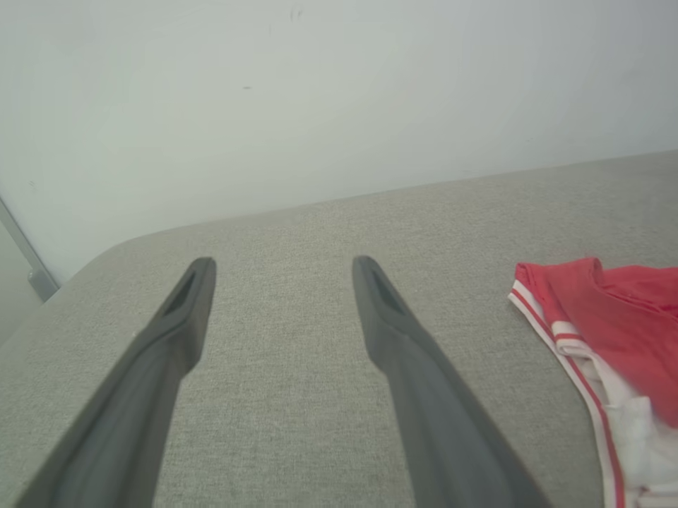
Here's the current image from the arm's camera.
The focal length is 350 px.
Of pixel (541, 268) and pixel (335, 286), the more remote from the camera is pixel (335, 286).
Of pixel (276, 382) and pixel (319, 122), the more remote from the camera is pixel (319, 122).
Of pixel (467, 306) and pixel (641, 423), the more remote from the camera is pixel (467, 306).
